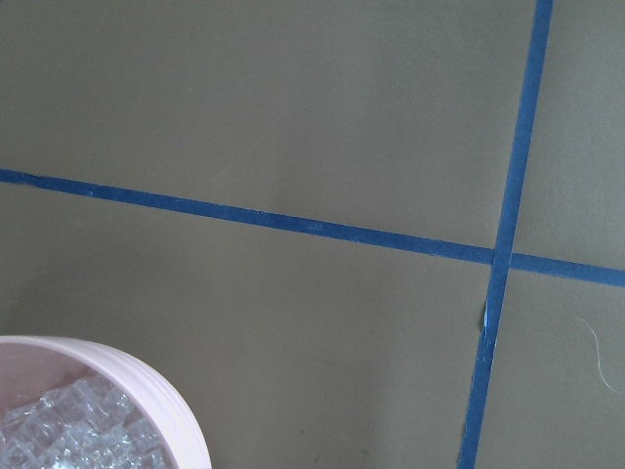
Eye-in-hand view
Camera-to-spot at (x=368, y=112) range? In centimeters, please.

30 cm.

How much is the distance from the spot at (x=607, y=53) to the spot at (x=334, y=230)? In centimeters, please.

20 cm.

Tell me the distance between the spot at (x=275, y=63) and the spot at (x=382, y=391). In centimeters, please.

23 cm.

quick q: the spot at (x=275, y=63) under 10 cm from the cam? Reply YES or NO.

NO.

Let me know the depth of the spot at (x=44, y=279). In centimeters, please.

34 cm.

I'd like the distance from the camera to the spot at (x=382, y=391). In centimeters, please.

29 cm.

